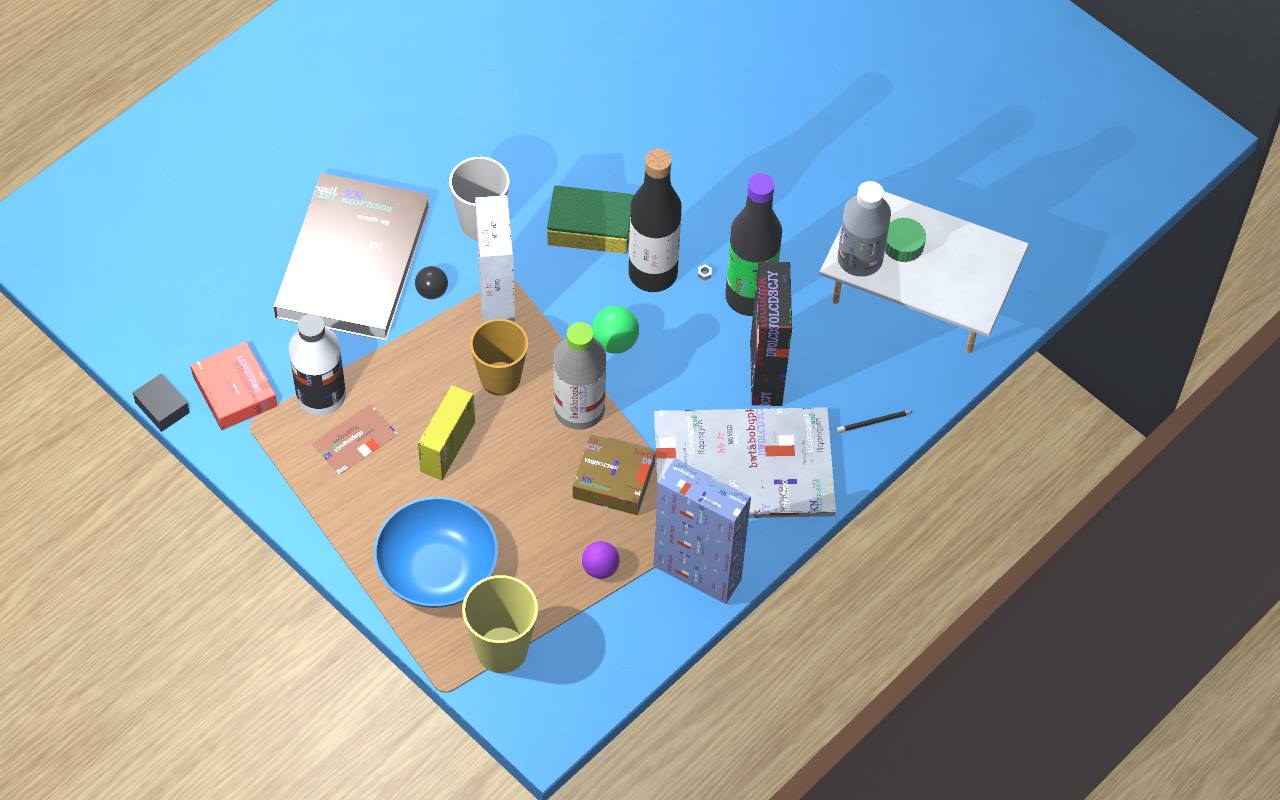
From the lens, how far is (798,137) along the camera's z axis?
3487 millimetres

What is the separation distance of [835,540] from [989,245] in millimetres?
836

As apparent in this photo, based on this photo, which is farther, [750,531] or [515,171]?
[515,171]

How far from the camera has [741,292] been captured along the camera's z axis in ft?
10.858

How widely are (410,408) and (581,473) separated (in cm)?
22.8

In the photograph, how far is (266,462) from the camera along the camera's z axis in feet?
10.593

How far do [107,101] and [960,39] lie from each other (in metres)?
1.525

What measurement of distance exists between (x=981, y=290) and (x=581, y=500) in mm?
538

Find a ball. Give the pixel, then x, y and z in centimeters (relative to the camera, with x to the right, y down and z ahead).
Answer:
[431, 282], at (-24.9, -14.0, 331.9)

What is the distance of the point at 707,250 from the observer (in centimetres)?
339.6

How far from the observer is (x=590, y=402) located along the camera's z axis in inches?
126.39

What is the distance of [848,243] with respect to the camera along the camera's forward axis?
325.1 cm

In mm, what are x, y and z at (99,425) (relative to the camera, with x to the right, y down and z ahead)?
(-801, 38, 4124)

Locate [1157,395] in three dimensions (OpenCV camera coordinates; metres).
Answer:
(0.754, -0.007, 4.056)

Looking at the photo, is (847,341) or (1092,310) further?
(1092,310)

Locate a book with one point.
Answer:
[353,256]

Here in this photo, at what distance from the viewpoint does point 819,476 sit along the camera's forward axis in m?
3.219

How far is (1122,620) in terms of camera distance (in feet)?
10.535

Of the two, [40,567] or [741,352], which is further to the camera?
[40,567]
